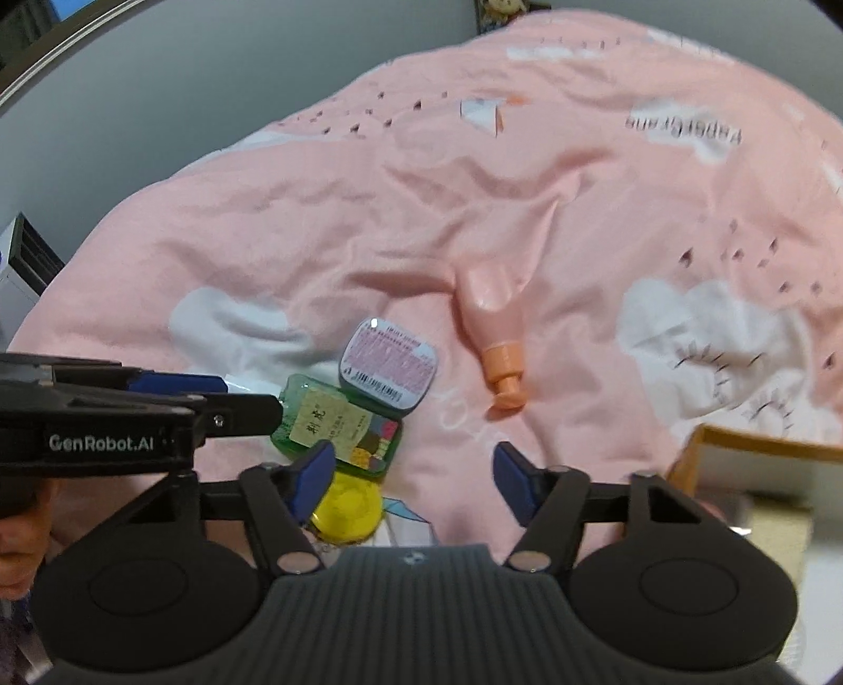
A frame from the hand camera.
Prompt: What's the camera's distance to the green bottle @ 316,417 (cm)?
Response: Looks like 23.6 cm.

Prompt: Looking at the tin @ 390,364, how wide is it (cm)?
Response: 6.0 cm

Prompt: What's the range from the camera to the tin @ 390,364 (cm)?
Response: Looks like 25.4 cm.

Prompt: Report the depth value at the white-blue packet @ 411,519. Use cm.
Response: Roughly 24.0 cm from the viewpoint.

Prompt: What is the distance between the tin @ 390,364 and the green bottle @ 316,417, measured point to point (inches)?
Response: It's about 2.3 in.

